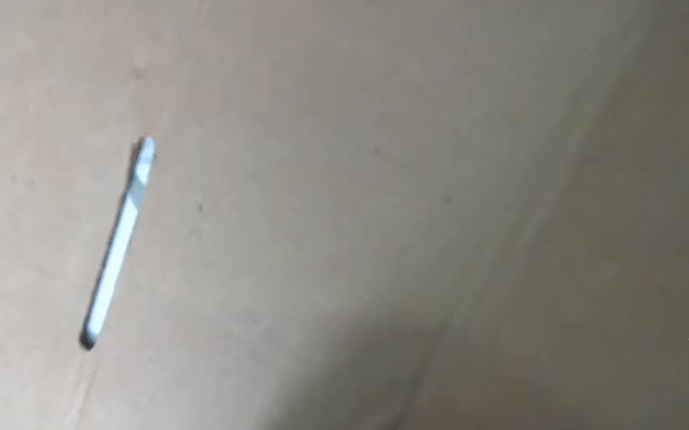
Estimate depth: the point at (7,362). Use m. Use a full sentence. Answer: Looking through the camera, the point at (7,362) is about 0.102 m away.
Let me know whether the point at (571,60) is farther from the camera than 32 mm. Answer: yep
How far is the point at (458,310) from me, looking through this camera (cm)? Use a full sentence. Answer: In camera coordinates, the point at (458,310) has a depth of 8.1 cm.
